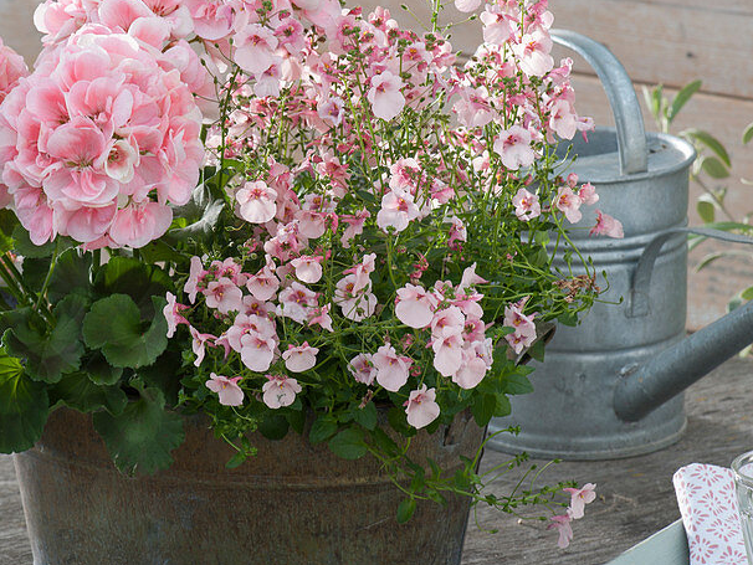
the watering can spout located at (x=748, y=323) z distance from camera: 1.5 m
